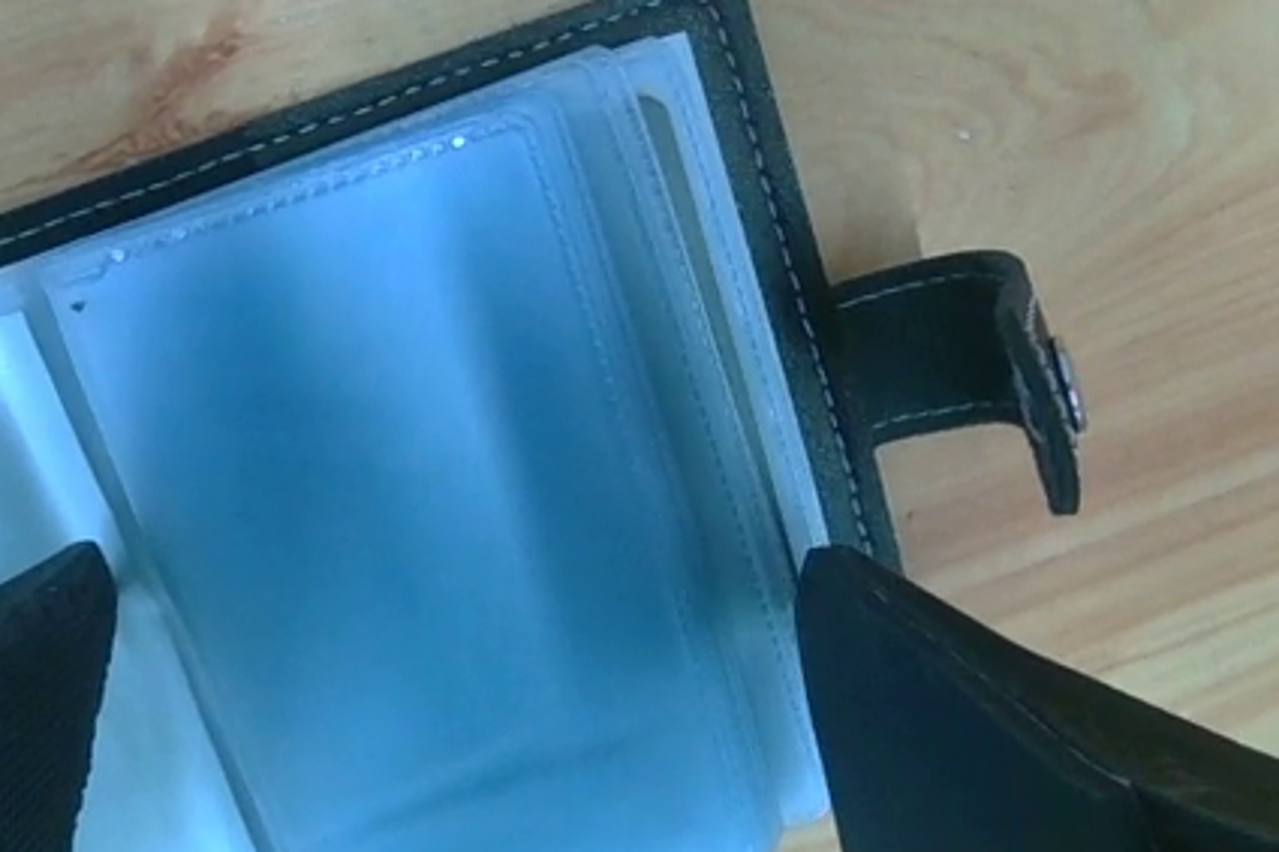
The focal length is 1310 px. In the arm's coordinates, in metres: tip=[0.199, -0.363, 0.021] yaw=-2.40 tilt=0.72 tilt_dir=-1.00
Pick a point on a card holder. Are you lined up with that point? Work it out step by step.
Card holder: pixel (431, 374)
Going straight down, the gripper lands at: (462, 572)
Error right in the picture: about -0.005 m
Error up in the picture: about 0.024 m
Picture right, in the arm's axes = (cos(yaw), sin(yaw)) = (cos(-2.40), sin(-2.40)) = (-0.737, -0.675)
Picture up, in the arm's axes = (-sin(yaw), cos(yaw)) = (0.675, -0.737)
Move = error right * picture right + error up * picture up = -0.005 * (-0.737, -0.675) + 0.024 * (0.675, -0.737) = (0.020, -0.014) m
Goal = tip + move = (0.199, -0.363) + (0.020, -0.014) = (0.219, -0.377) m
Length of the move = sqrt(0.020^2 + (-0.014)^2) = 0.024 m
Lined up (within 0.02 m)? 0.024 >= 0.02, so no
